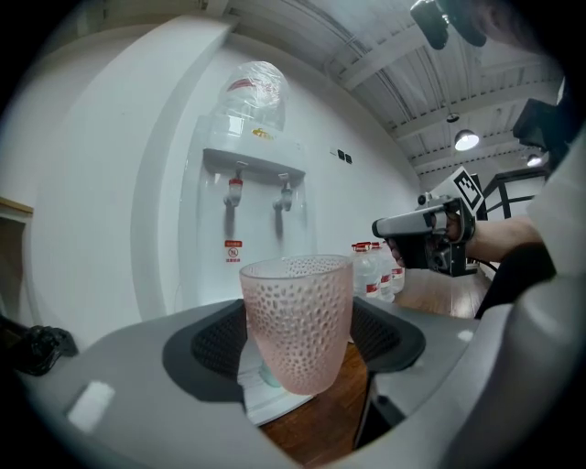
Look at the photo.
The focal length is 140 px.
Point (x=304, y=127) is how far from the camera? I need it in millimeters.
985 millimeters
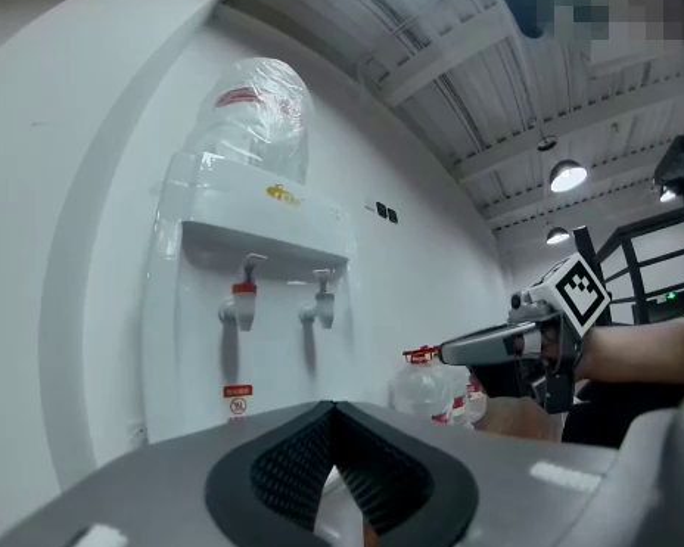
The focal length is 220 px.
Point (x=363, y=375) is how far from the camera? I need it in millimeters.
334 millimeters
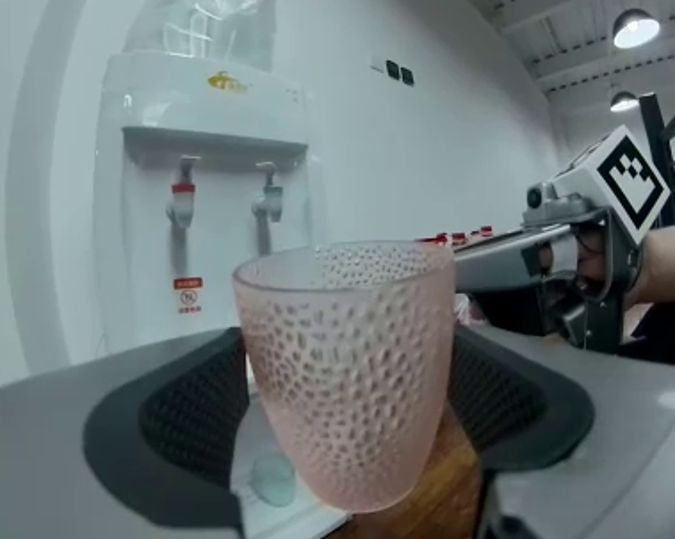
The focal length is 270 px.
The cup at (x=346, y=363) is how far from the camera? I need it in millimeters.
67 millimeters
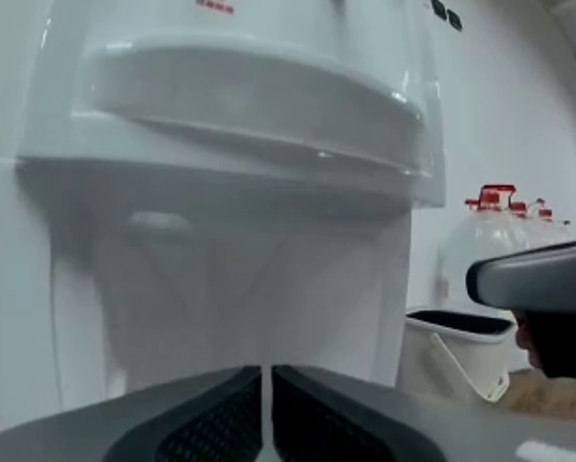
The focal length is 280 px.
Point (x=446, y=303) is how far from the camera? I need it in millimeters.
874 millimeters
